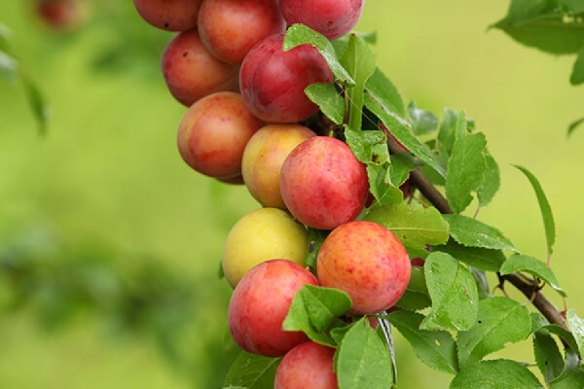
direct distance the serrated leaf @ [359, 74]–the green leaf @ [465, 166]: 6 cm
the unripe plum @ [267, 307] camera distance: 41 cm
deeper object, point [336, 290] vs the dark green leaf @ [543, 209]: The dark green leaf @ [543, 209]
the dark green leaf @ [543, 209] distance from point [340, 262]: 11 cm
